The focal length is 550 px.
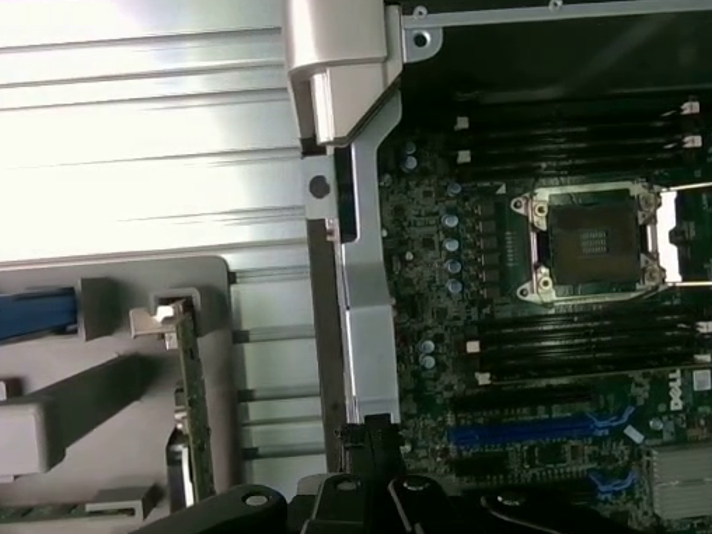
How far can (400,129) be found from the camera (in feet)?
1.145

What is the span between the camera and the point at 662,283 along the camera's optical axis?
1.166ft

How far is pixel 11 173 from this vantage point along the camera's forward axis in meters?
0.359

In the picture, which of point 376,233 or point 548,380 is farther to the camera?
point 548,380

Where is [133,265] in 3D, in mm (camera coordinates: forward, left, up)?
(359, 146, 1)

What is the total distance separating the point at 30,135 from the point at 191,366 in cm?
20.1

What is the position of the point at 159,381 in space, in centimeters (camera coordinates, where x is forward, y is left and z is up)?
(35.9, 13.0, -7.6)

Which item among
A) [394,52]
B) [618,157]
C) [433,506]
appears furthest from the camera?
[618,157]

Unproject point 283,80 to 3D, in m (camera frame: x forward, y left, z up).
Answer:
(0.365, 0.048, 0.123)

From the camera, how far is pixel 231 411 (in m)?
0.361

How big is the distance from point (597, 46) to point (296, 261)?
0.210m

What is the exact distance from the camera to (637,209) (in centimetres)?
35.5

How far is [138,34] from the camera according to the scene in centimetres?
36.0

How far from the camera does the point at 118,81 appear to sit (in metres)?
0.361

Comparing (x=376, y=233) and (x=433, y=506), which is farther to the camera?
(x=376, y=233)

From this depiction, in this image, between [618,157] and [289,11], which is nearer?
[289,11]

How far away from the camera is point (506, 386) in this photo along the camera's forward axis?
0.353 m

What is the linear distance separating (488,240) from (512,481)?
0.157 m

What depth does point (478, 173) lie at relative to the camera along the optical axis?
0.350 m

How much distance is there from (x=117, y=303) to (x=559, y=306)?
0.286 metres

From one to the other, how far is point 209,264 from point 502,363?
0.199 metres

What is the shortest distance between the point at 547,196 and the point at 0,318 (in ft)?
1.021

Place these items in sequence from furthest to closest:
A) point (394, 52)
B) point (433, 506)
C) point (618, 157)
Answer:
point (618, 157) > point (394, 52) > point (433, 506)
